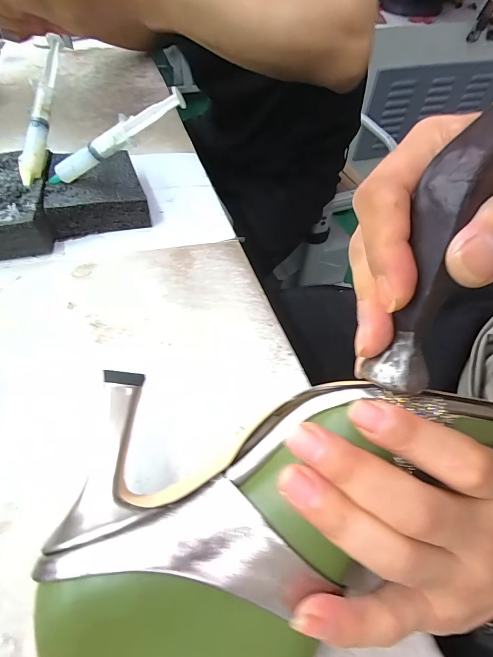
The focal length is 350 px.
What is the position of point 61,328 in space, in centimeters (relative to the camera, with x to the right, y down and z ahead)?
(-14.5, 0.0, 27.2)

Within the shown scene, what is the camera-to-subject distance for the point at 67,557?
0.455ft

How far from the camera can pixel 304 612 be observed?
0.130 m

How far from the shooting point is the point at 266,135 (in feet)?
2.175

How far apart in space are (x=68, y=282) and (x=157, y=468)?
178 millimetres

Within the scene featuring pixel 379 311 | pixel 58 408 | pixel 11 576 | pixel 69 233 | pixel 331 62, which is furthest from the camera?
pixel 331 62

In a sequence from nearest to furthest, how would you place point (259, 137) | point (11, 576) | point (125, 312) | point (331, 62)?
point (11, 576) → point (125, 312) → point (331, 62) → point (259, 137)

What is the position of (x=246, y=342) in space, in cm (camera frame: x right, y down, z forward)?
(0.0, 1.0, 26.6)

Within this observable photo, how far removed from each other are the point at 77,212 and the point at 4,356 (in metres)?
0.138

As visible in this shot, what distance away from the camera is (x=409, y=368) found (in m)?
0.151

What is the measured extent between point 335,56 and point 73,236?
13.86 inches

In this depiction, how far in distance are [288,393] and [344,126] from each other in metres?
0.632

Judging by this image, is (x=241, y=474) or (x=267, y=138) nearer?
(x=241, y=474)

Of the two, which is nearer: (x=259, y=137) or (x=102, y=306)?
(x=102, y=306)

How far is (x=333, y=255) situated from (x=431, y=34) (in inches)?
30.97

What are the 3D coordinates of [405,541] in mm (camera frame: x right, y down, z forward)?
(61, 82, 133)

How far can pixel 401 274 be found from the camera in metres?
0.138

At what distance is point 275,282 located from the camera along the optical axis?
1.051 m

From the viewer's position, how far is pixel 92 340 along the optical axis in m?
0.263

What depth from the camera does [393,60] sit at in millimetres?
1128

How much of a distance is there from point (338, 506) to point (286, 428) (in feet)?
0.145

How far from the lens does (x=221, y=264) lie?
31.6 centimetres

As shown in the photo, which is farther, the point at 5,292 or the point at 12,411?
the point at 5,292
